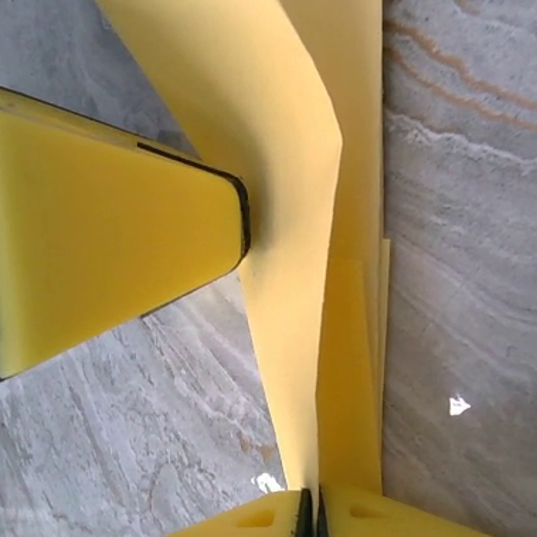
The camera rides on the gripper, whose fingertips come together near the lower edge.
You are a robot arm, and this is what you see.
1. What horizontal-and-vertical displacement aligns the gripper with the yellow paper seen at (208, 31)? Answer in cm. Roughly is fine.
left by 2 and up by 7
2. Tell me the along-axis distance from the gripper's tips to the yellow paper seen at (208, 31). Answer in cm. Roughly is fine. Leave out the unit.
4
